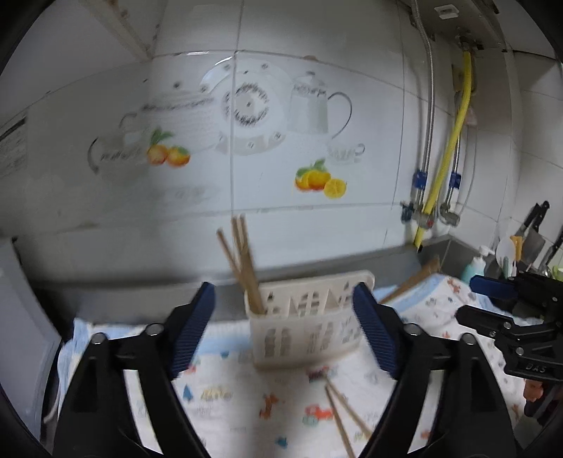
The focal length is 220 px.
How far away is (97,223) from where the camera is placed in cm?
25.7

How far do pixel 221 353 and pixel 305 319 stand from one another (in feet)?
0.612

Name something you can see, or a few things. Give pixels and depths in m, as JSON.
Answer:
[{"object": "cream plastic utensil holder", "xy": [310, 317], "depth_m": 0.250}, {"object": "soft quilted cloth", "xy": [246, 394], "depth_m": 0.254}]

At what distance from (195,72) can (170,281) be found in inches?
13.06

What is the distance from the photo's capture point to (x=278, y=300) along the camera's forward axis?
1.008ft

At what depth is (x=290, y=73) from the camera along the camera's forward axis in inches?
10.51

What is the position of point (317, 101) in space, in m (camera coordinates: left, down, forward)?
(-0.054, -0.198, 0.298)

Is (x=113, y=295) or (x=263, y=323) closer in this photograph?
(x=263, y=323)

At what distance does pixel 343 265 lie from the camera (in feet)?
1.356

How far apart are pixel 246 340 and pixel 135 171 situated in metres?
0.339

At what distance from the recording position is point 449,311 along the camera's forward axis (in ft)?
1.302

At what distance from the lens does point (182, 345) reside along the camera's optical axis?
75 millimetres

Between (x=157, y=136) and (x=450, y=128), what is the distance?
65.4cm

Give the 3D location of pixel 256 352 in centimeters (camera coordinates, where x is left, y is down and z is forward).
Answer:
(4.0, 18.4, 28.0)

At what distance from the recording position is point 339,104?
1.012 ft

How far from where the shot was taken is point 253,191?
328 millimetres

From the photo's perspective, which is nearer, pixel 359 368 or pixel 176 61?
pixel 176 61

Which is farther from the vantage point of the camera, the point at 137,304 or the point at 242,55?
the point at 137,304
